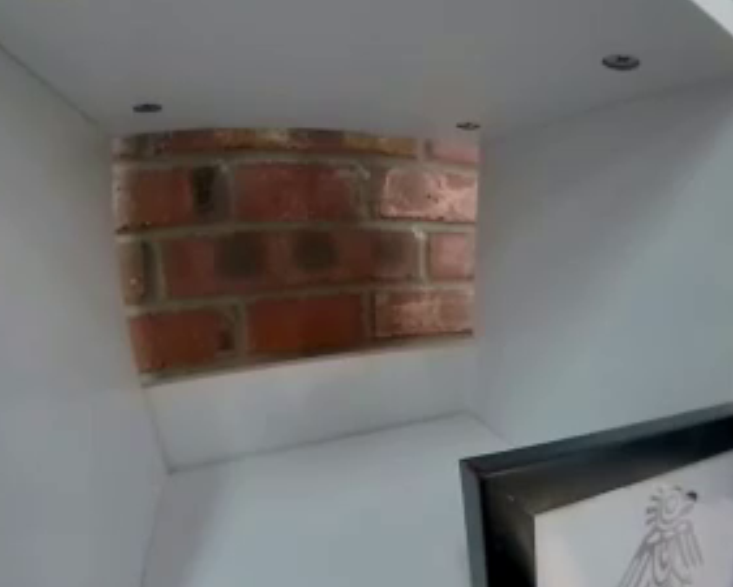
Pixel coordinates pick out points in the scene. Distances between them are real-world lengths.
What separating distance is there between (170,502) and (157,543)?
43 mm

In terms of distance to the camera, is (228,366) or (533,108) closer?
(533,108)

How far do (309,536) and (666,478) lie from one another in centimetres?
18.5

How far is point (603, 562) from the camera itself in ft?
0.278

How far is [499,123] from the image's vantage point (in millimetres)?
247

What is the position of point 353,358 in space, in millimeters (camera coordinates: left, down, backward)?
(11, 51, -318)

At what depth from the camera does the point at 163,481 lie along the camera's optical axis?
0.266 m

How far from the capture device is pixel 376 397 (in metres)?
0.322

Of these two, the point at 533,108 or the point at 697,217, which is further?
the point at 533,108

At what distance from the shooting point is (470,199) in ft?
1.372

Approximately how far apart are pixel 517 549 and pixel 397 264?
33.5 cm

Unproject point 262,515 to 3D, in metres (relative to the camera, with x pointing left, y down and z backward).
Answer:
(0.070, 0.127, -0.221)

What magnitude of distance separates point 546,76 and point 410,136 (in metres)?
0.142

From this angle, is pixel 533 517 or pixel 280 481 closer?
pixel 533 517

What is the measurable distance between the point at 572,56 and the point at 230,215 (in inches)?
11.63

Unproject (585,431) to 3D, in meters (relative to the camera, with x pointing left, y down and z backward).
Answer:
(-0.123, 0.076, -0.191)

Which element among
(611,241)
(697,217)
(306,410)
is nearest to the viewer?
(697,217)

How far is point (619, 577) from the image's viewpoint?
83 mm

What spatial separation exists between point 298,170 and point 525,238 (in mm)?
215

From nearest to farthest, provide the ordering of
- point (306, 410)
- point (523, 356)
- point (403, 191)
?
1. point (523, 356)
2. point (306, 410)
3. point (403, 191)

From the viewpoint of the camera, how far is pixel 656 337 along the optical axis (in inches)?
5.81

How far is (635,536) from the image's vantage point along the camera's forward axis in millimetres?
87

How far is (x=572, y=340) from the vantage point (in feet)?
0.676
